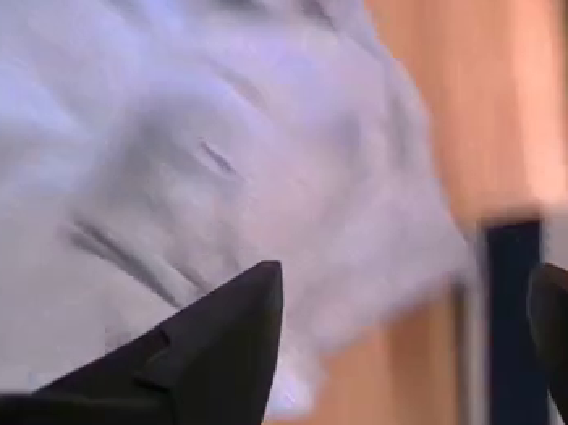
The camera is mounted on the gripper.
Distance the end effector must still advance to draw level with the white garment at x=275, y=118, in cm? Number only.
20.1
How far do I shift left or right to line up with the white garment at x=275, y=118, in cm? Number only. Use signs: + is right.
-6.0
